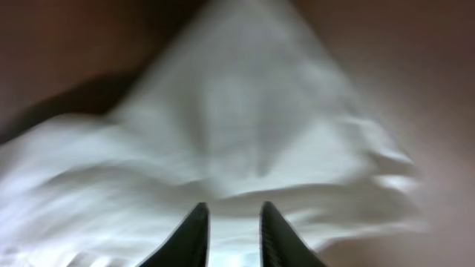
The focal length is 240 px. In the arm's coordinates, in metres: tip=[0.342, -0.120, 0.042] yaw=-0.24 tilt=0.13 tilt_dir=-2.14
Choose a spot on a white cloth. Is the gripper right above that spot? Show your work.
White cloth: pixel (240, 130)
Going straight down, the gripper lands at: (239, 143)
Error right in the picture ~ 0.001 m
Error up in the picture ~ 0.009 m
Picture right, in the arm's axes = (cos(yaw), sin(yaw)) = (cos(-0.24), sin(-0.24)) = (0.971, -0.238)
Picture up, in the arm's axes = (-sin(yaw), cos(yaw)) = (0.238, 0.971)
Move = error right * picture right + error up * picture up = 0.001 * (0.971, -0.238) + 0.009 * (0.238, 0.971) = (0.003, 0.009) m
Goal = tip + move = (0.342, -0.120) + (0.003, 0.009) = (0.345, -0.111) m
Distance to move = sqrt(0.003**2 + 0.009**2) = 0.009 m
Lined up (within 0.02 m)? 0.009 < 0.02, so yes
